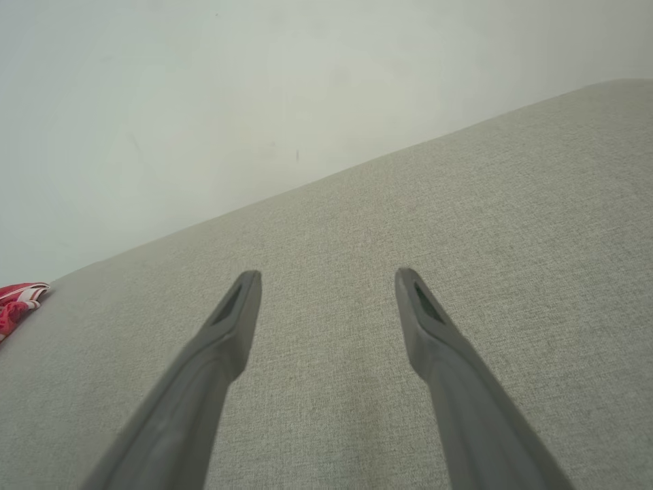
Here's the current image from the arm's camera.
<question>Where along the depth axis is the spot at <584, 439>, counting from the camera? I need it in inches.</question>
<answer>Approximately 5.2 in</answer>
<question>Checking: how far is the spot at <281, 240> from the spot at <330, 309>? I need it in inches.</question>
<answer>Approximately 5.1 in</answer>
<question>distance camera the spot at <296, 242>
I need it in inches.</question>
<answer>Approximately 13.2 in</answer>
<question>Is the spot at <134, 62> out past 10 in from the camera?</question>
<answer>Yes</answer>
